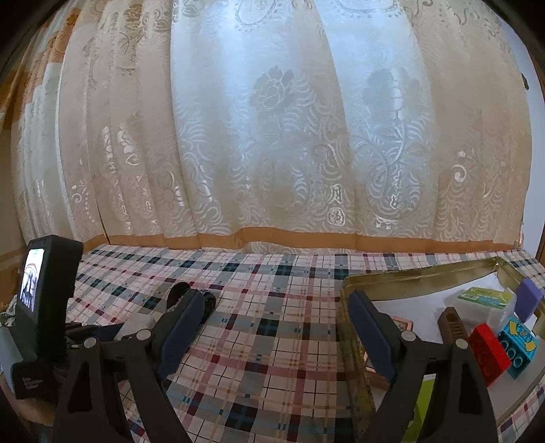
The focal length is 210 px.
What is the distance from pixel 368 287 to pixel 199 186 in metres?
0.287

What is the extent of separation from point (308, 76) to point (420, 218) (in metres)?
0.280

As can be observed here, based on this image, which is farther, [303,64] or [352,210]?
[352,210]

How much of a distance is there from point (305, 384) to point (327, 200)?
0.251m

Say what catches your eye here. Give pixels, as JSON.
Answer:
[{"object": "gold tin tray", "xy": [354, 326]}, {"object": "red brick", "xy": [489, 353]}, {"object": "blue brick", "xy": [518, 344]}, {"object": "clear box", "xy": [485, 301]}, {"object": "purple block", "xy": [528, 298]}]

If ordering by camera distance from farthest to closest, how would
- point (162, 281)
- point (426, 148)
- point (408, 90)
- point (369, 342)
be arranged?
point (162, 281) > point (426, 148) > point (408, 90) > point (369, 342)

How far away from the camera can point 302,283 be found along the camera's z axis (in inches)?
11.02

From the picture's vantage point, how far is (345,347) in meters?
0.159

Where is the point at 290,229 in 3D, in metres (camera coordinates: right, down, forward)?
(0.027, -0.009, 0.354)

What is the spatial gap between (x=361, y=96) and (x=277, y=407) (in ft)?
1.224

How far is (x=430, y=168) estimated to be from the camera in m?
0.243

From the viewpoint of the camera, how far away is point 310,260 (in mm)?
330

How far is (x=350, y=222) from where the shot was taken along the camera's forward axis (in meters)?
0.320

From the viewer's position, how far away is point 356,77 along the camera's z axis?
0.721ft

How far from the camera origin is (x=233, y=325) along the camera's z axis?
21.7cm

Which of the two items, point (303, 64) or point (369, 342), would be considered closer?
point (369, 342)

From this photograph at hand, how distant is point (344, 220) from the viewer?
321 mm

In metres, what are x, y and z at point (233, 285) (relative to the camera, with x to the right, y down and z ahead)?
(-0.058, 0.070, 0.283)
